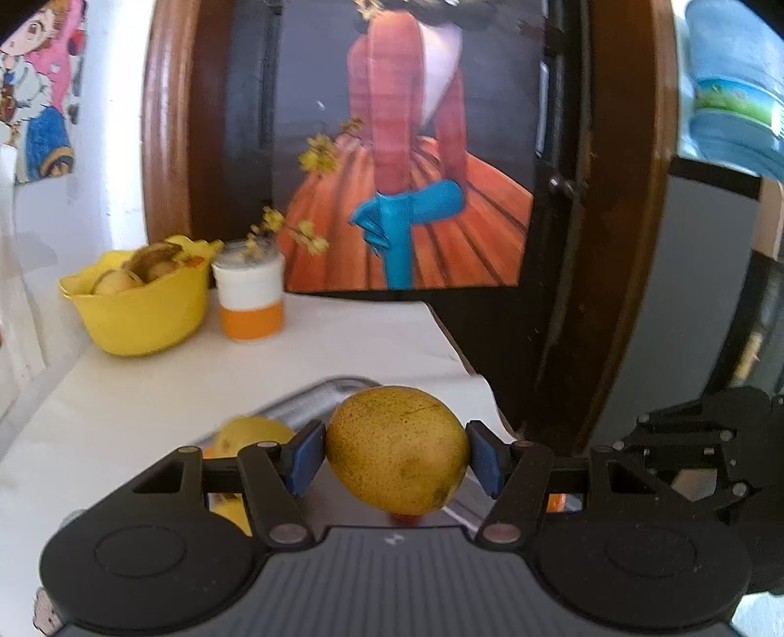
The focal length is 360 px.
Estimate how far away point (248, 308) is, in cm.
37.8
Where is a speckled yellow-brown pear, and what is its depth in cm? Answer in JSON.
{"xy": [397, 449], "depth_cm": 12.7}
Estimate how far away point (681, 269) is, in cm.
50.8
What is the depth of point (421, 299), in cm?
85.3
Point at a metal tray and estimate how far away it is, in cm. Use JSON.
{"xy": [314, 400], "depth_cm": 29.9}
